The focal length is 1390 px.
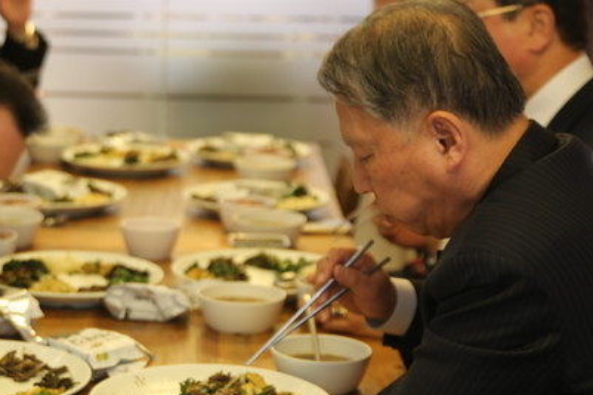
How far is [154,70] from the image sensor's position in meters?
5.30

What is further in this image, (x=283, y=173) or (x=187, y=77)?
(x=187, y=77)

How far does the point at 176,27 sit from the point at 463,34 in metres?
3.46

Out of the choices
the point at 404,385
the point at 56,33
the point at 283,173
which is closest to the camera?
the point at 404,385

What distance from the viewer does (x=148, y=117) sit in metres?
5.34

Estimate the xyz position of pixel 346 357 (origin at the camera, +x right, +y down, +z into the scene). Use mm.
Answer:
(80, 260, 2293)

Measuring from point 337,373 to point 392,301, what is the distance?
0.30 meters

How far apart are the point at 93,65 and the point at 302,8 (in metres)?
0.83

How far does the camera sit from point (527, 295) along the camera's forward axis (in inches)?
71.7

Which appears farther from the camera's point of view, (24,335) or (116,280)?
(116,280)

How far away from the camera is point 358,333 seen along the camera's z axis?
2.52m

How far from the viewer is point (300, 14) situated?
209 inches

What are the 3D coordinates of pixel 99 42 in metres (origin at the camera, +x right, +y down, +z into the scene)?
(-0.75, -0.60, 5.27)

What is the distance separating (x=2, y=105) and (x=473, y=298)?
3.94 ft

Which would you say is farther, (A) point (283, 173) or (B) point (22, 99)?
(A) point (283, 173)

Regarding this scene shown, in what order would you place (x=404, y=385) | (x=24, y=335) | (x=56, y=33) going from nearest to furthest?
(x=404, y=385) < (x=24, y=335) < (x=56, y=33)

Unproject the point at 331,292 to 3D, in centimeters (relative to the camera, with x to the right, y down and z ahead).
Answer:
(6, 16, 243)

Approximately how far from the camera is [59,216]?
3435mm

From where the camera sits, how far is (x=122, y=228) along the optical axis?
3024 millimetres

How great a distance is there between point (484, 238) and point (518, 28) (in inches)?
50.8

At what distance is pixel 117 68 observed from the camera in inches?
208

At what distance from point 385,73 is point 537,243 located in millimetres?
300

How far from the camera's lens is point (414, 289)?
2518 mm
